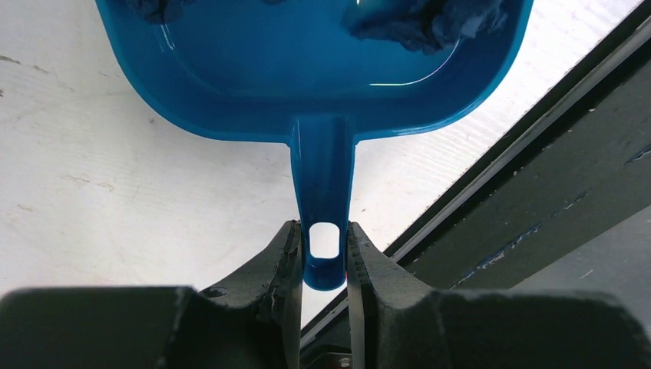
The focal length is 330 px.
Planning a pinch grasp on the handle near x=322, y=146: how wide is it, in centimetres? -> Around 1.8 centimetres
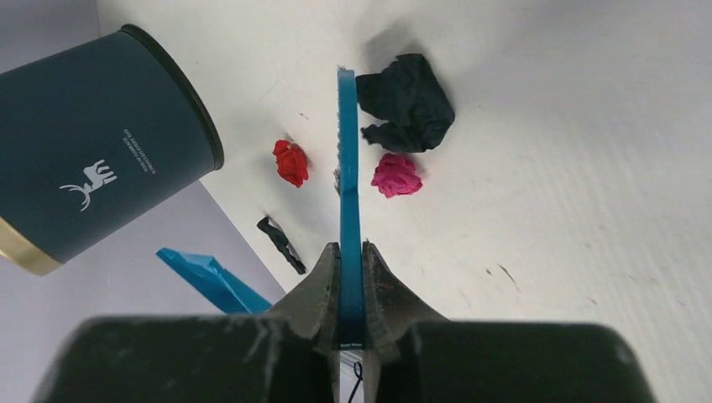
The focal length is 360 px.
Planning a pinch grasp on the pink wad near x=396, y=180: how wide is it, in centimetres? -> Around 3.3 centimetres
